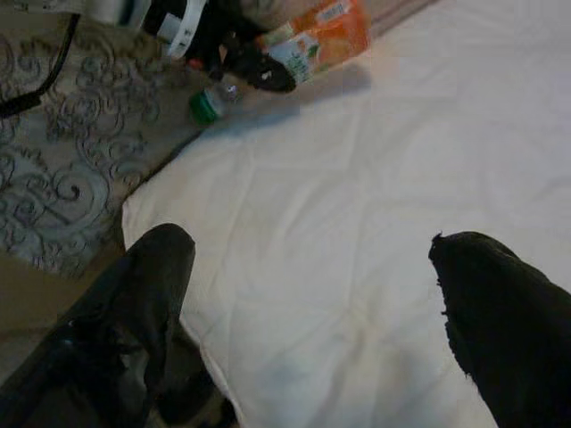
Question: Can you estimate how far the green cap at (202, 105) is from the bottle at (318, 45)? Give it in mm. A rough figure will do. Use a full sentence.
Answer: In the real scene, the bottle at (318, 45) and the green cap at (202, 105) are separated by 132 mm, point to point.

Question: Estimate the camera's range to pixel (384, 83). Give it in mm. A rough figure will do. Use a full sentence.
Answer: Pixel (384, 83) lies at roughly 358 mm from the camera.

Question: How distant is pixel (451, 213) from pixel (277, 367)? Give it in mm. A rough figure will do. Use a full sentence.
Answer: Pixel (277, 367) and pixel (451, 213) sit about 166 mm from each other.

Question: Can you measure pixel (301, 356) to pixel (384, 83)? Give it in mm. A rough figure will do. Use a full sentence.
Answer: The estimated distance from pixel (384, 83) to pixel (301, 356) is 266 mm.

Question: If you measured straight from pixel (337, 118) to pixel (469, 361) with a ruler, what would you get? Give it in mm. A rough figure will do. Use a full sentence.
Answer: Between pixel (337, 118) and pixel (469, 361), the distance is 286 mm.

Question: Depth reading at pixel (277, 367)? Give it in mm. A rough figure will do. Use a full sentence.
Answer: Seen from the camera, pixel (277, 367) lies at a depth of 250 mm.

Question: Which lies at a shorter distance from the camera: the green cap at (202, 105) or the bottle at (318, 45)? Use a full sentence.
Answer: Of the two, the green cap at (202, 105) and the bottle at (318, 45), the one nearest the camera is the bottle.

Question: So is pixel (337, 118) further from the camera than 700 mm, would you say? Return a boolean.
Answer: False

